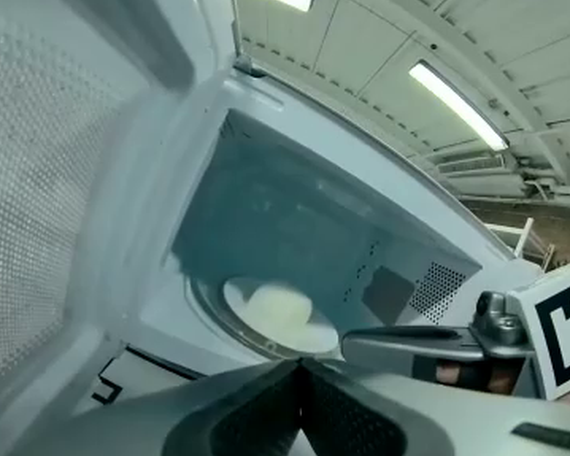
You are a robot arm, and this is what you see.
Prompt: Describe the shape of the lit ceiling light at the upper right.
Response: It is a long, thin, straight strip.

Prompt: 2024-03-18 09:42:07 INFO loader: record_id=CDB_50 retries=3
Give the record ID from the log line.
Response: CDB_50

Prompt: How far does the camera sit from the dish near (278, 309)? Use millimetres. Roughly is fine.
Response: 255 millimeters

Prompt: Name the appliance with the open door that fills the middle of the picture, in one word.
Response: Microwave

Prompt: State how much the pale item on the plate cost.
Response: The photo doesn't show what it cost, so I can't tell.

